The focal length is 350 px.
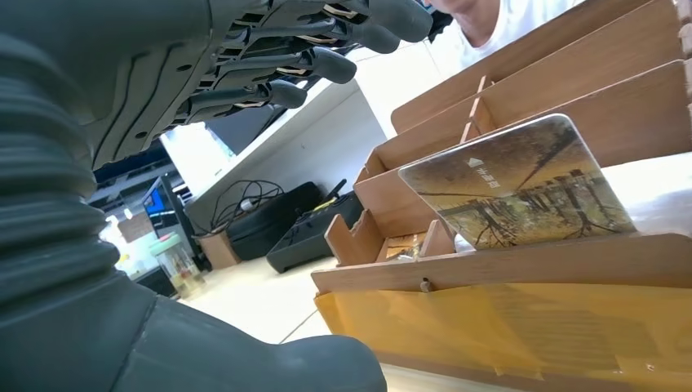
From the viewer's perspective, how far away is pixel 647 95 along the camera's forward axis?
0.427ft

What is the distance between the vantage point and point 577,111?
14.6 cm

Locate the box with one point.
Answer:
[522, 270]

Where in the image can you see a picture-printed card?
(515, 192)
